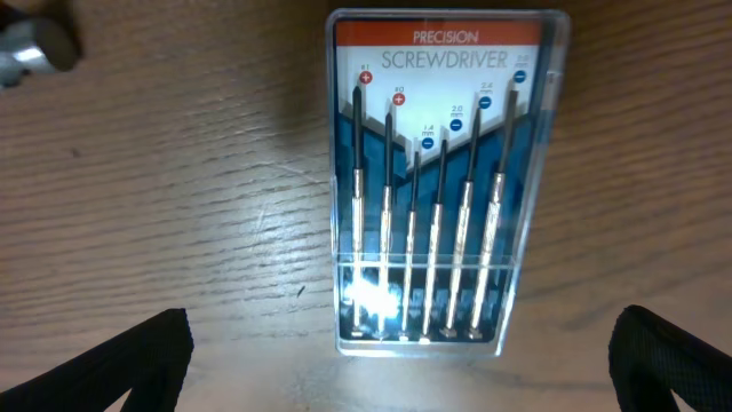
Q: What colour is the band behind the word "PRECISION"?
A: Orange-red
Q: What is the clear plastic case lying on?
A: The clear plastic case is lying on the wooden surface.
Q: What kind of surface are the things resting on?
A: A brown wooden surface
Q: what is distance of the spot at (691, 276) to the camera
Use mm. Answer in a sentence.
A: Seen from the camera, the spot at (691, 276) lies at a depth of 159 millimeters.
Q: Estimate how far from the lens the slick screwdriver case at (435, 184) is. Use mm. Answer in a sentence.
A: From where the picture was taken, the slick screwdriver case at (435, 184) is about 137 millimeters away.
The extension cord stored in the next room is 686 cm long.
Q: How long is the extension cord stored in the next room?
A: The extension cord is 686 cm long.
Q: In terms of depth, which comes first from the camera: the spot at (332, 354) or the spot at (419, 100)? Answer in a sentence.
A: Between the spot at (419, 100) and the spot at (332, 354), the nearer to the camera turns out to be the spot at (419, 100).
